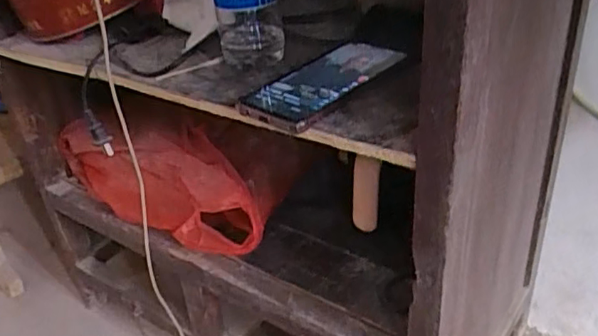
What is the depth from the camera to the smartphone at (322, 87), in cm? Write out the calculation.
Opposite edges: (260, 120), (395, 50)
True size across the line of sight ≈ 13.3 cm
Size in pixels = √((395 − 260)² + (120 − 50)²) = 152 px
Focal length ≈ 550 px
Distance from the camera = focal length × true size / size in pixels = 550 × 13.3 / 152 = 48.1 cm
